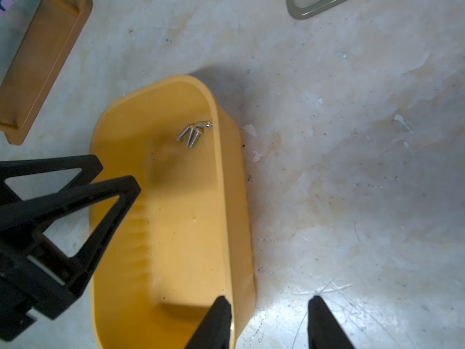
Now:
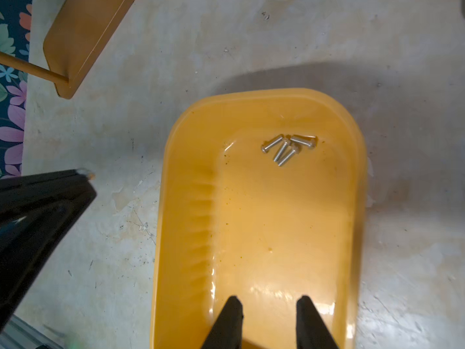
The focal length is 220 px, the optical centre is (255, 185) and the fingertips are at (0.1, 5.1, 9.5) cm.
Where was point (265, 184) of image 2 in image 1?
[183, 166]
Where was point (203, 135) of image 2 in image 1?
[124, 135]
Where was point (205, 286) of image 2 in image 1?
[148, 269]
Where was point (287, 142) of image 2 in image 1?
[193, 128]
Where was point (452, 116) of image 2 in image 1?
[296, 80]
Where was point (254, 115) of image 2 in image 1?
[158, 109]
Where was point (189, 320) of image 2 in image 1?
[132, 298]
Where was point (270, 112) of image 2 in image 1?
[170, 105]
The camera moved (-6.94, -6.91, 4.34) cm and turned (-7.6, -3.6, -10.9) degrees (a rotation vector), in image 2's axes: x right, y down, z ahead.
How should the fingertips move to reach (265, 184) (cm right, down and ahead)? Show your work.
Match in image 1: (183, 166)
Lens distortion: small
Corrected for the turn = (183, 166) rotated by (7.6, 3.6, 10.9) degrees = (204, 125)
Disparity in x = 204 - 265 = -61 px
Pixels from centre = 204 - 255 = -51 px
Depth = (focal length * move right - pixels from centre * move ahead) / disparity = (220 * (-6.94) - (-51) * 4.34) / (-61) = (-1526.8 - (-221.34)) / (-61) = -1305.46 / (-61) = 21.4 cm
Right of the camera = (x - centre x) * depth / focal length = (265 - 255) * 21.4 / 220 = 1.0 cm
Down from the camera = (y - centre y) * depth / focal length = (184 - 185) * 21.4 / 220 = -0.1 cm
From the fingertips = (right, down, depth) - fingertips = (1.0, -0.1, 21.4) - (0.1, 5.1, 9.5) = (0.9, -5.2, 11.9) cm
Between the fingers? no
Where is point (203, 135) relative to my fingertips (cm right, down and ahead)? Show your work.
Match in image 1: (124, 135)
Lens distortion: small
Corrected for the turn = (124, 135) rotated by (7.6, 3.6, 10.9) degrees = (151, 82)
Disparity in y = 82 - 135 = -53 px
Pixels from centre = 82 - 185 = -103 px
Depth = (focal length * move down - pixels from centre * move ahead) / disparity = (220 * (-6.91) - (-103) * 4.34) / (-53) = (-1520.2 - (-447.02)) / (-53) = -1073.18 / (-53) = 20.2 cm
Right of the camera ≈ -4.8 cm
Down from the camera ≈ -4.3 cm
From the fingertips = (right, down, depth) - fingertips = (-4.8, -4.3, 20.2) - (0.1, 5.1, 9.5) = (-4.9, -9.4, 10.7) cm
Between the fingers? no
